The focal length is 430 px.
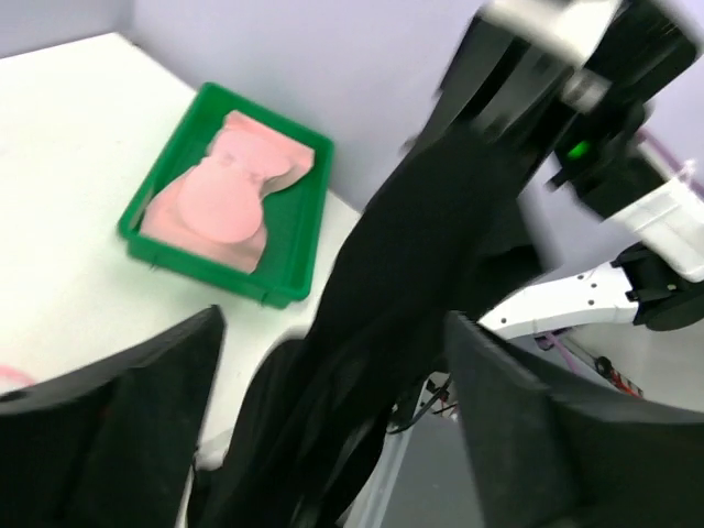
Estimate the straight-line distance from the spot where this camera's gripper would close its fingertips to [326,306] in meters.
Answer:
0.05

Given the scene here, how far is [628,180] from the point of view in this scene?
1.049 feet

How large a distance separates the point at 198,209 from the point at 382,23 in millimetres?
396

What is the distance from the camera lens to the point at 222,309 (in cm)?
57.3

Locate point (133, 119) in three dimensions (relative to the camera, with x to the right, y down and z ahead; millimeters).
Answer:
(-350, -238, 688)

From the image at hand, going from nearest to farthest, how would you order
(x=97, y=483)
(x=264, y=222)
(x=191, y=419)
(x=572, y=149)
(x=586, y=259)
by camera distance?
(x=97, y=483) → (x=191, y=419) → (x=572, y=149) → (x=264, y=222) → (x=586, y=259)

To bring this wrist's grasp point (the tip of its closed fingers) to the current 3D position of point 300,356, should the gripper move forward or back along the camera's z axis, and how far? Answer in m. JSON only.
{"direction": "forward", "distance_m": 0.051}

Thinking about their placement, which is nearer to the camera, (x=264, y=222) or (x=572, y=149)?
(x=572, y=149)

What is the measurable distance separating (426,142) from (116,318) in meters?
0.44

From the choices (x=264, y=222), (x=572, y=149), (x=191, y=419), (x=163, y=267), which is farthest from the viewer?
(x=264, y=222)

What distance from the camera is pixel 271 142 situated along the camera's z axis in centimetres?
77.0

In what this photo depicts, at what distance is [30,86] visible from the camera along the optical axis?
0.63 metres

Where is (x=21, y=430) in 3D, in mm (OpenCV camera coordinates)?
(-46, 23, 60)

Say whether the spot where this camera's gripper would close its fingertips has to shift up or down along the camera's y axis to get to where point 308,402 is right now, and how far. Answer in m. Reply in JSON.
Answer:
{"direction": "down", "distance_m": 0.043}

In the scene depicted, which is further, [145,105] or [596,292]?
[145,105]

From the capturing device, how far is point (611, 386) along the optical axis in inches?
35.30

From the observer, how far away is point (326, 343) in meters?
0.20

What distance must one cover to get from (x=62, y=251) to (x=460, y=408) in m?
0.54

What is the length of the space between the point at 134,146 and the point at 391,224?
1.977 feet

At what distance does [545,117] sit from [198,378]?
21.1 cm

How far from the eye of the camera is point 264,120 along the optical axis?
0.77 metres

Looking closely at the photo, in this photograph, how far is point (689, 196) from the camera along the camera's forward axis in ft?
1.17

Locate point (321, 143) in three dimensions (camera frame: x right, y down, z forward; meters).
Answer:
(-0.053, -0.229, 0.800)

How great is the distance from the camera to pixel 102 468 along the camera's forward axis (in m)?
0.08

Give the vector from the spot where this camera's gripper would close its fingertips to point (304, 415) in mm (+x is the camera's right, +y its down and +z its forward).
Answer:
(-15, 49, 44)

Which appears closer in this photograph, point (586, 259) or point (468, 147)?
point (468, 147)

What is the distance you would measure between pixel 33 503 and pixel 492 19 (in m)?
0.25
